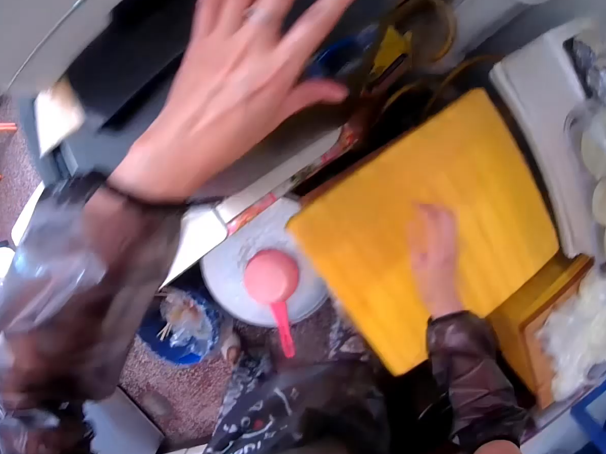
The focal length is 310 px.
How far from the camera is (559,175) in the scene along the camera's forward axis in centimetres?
46.2

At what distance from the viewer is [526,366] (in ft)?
1.867

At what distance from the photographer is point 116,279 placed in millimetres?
182

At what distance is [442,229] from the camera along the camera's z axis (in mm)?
379

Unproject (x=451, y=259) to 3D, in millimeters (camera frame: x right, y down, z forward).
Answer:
(199, 41, 386)

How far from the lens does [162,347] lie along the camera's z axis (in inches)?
38.74

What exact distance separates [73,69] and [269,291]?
0.730 meters

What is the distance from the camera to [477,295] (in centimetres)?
51.1

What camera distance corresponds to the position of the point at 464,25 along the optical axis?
49.0 cm

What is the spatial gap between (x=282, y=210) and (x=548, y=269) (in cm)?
72.0

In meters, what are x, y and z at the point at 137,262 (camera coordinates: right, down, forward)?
(-0.114, 0.024, 0.194)

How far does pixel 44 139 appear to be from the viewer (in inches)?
8.31

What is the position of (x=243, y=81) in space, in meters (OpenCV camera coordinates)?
(-0.033, -0.082, 0.161)

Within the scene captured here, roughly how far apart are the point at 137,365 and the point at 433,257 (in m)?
1.511

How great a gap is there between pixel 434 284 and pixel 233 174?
1.453ft

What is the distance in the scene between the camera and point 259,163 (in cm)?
64.4

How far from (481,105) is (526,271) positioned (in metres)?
0.324

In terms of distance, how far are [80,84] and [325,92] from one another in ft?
0.684
